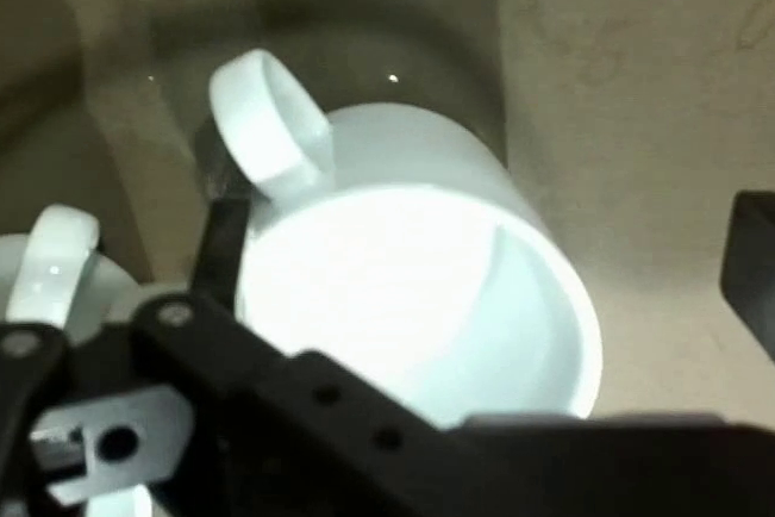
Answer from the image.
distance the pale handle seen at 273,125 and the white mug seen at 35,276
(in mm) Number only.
64
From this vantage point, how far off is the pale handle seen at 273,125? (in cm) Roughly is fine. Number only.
18
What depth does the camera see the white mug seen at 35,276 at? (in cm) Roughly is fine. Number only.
19
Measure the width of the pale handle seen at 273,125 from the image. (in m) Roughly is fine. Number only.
0.03
